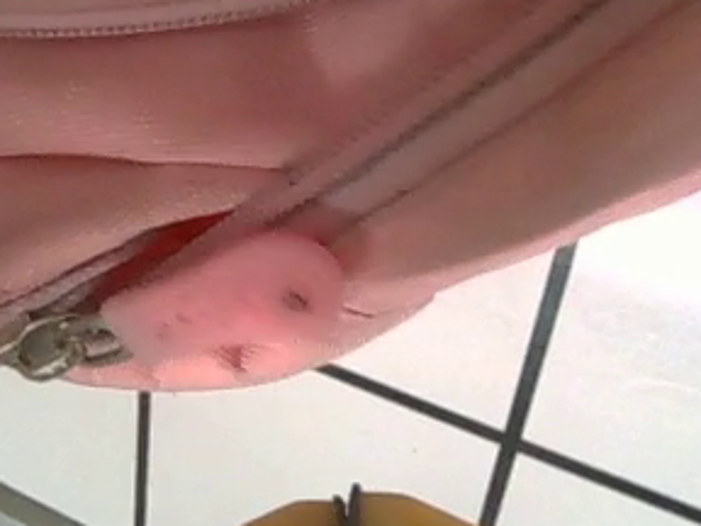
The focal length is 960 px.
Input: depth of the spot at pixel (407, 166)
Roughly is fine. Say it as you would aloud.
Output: one hundred six millimetres
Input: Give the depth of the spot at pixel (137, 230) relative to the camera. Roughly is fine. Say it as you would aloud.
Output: one hundred seventeen millimetres
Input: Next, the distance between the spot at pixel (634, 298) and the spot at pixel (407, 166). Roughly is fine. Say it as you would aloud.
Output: one hundred six millimetres
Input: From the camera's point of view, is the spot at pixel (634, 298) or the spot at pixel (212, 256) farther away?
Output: the spot at pixel (634, 298)
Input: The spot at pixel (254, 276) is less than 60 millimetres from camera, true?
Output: no
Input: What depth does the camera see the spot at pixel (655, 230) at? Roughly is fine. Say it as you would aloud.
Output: one hundred eighty-eight millimetres
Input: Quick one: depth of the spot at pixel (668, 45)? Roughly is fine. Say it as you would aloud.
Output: ninety-five millimetres
